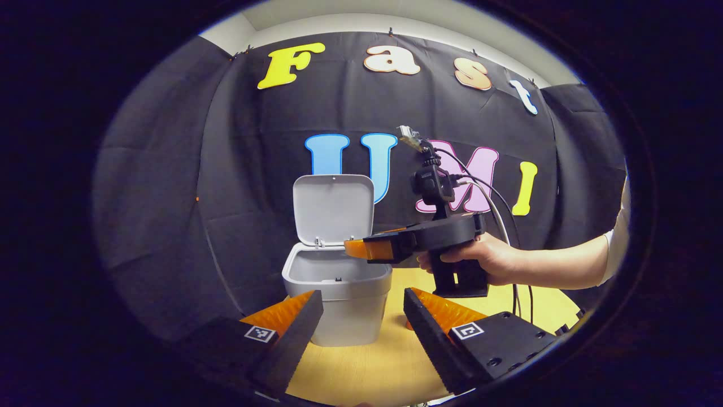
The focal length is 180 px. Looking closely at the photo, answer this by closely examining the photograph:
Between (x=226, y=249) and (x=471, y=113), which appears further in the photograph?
(x=226, y=249)

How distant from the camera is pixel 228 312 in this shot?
1.855 ft

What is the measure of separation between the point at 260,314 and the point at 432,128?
72.4cm

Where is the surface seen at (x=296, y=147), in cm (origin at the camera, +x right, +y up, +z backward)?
(-24.8, 26.3, -62.1)

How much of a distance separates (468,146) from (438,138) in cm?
13.6

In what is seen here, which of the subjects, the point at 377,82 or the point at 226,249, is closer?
the point at 377,82

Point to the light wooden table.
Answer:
(366, 367)

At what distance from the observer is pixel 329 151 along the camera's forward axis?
0.621m

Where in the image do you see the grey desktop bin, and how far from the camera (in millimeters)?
(339,293), 308 millimeters

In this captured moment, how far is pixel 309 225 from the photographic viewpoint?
452mm

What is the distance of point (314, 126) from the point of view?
58.9 centimetres

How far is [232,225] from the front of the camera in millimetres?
657

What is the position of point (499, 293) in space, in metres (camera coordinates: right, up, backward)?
(0.581, -0.405, -0.512)

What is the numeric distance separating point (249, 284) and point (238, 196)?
513 millimetres

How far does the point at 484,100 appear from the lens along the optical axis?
0.503 meters

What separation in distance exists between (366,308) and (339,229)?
238 millimetres

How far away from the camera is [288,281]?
11.52 inches

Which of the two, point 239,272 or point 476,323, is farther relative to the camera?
point 239,272

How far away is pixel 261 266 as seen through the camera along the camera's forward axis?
2.568ft
